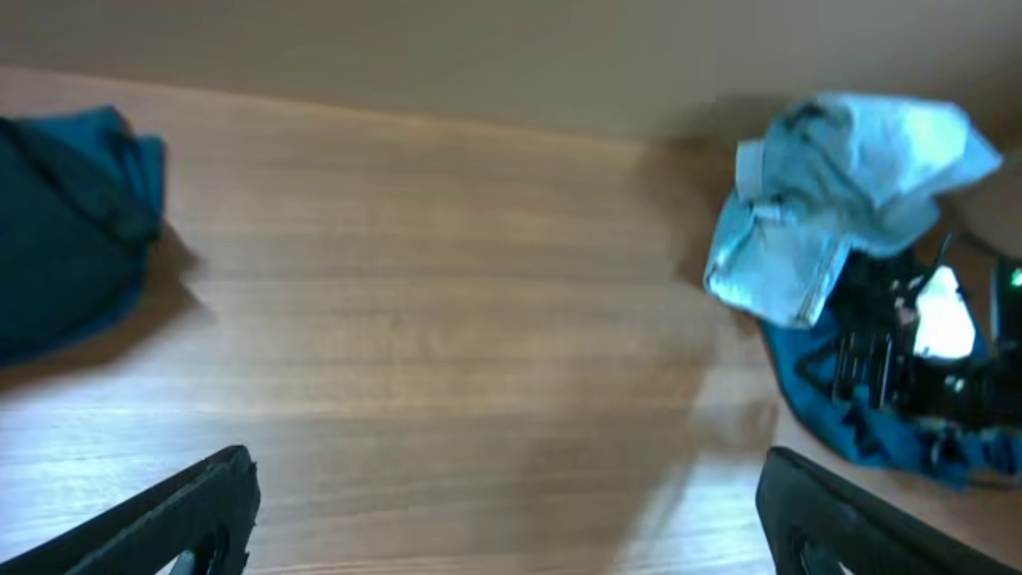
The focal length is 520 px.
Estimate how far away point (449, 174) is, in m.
0.632
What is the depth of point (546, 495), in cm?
48.6
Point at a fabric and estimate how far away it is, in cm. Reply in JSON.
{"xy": [850, 166], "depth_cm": 56.1}
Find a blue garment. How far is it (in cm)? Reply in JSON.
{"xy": [93, 133], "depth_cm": 48.2}
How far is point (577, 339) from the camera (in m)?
0.572
